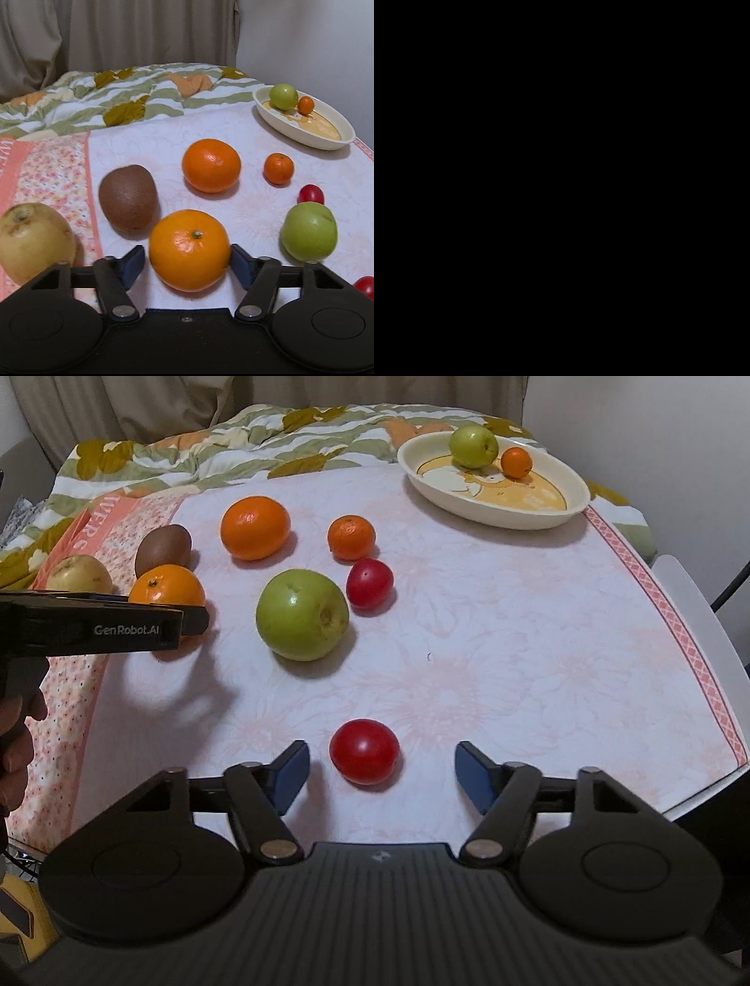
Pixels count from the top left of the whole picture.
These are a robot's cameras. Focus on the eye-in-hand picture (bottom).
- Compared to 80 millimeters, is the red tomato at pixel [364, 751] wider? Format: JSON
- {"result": false}
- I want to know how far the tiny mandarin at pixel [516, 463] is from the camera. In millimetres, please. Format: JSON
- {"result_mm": 317}
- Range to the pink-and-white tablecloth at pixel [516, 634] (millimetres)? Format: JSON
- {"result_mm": 219}
